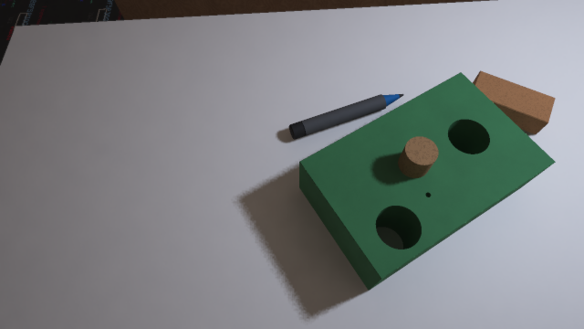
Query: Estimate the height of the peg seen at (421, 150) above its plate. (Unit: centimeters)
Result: approx. 2.7 cm
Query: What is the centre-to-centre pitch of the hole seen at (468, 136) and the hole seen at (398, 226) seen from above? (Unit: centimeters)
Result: approx. 11.9 cm
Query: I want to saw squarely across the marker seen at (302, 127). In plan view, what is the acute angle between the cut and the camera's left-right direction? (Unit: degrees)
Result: approx. 71 deg
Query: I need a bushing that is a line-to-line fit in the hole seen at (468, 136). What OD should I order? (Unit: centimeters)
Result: approx. 3.9 cm
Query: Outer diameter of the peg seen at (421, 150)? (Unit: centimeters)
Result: approx. 2.8 cm
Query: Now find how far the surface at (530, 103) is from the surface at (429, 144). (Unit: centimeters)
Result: approx. 18.2 cm
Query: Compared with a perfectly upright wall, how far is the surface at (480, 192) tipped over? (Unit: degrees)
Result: approx. 90 deg
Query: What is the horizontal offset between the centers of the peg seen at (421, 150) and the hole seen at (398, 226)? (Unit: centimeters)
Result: approx. 6.3 cm
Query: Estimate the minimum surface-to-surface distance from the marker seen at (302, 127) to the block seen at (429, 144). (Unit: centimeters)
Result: approx. 3.0 cm
